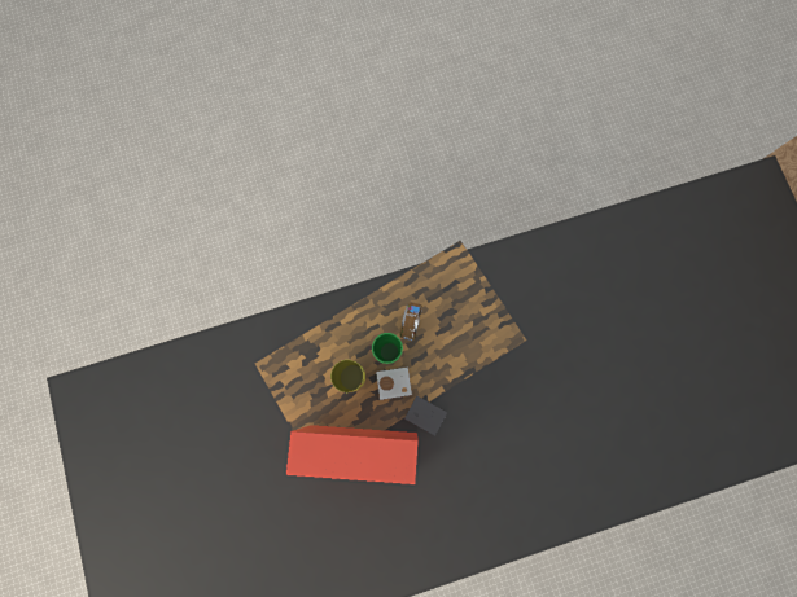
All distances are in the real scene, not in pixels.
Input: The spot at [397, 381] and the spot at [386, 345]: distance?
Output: 8.9 cm
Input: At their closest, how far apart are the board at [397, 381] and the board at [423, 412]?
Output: 1.0 cm
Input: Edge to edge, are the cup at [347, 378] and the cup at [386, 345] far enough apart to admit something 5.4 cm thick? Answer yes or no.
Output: no
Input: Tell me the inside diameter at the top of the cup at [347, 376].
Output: 6.8 cm
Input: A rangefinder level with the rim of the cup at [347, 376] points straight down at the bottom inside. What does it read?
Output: 10.3 cm
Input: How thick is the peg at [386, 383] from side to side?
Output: 3.2 cm
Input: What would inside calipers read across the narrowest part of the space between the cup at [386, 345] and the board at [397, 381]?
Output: 1.7 cm
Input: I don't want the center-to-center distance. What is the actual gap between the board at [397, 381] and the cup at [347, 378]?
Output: 2.5 cm
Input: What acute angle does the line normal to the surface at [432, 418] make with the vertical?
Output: 5°
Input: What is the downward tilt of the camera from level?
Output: 79°
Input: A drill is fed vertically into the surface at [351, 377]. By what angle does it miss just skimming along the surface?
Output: 90°
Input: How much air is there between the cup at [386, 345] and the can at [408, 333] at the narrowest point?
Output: 1.3 cm
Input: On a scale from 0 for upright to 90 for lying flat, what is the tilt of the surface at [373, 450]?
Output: 90°
